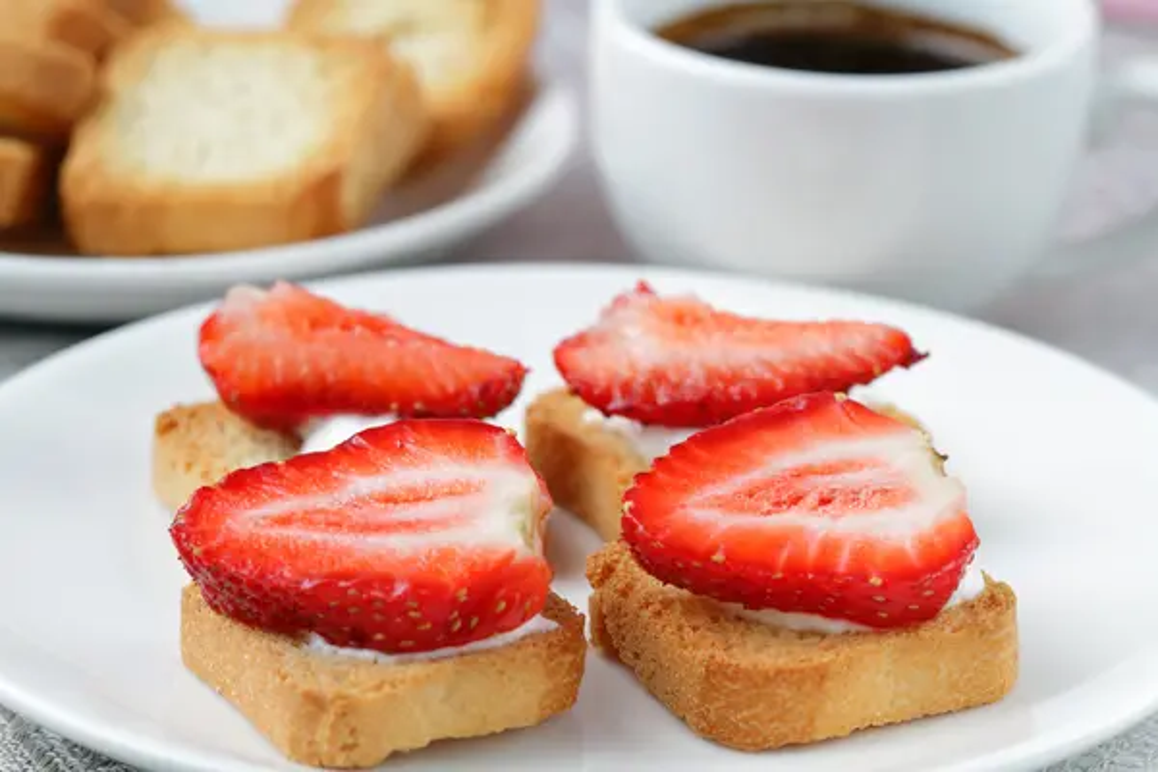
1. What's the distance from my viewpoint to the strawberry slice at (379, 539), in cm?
33.7 cm
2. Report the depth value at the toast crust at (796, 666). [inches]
13.4 in
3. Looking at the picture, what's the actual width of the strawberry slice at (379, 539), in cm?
2.5 cm
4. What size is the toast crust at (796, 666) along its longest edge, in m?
0.048 m
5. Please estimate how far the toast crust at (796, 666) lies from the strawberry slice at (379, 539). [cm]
4.9 cm
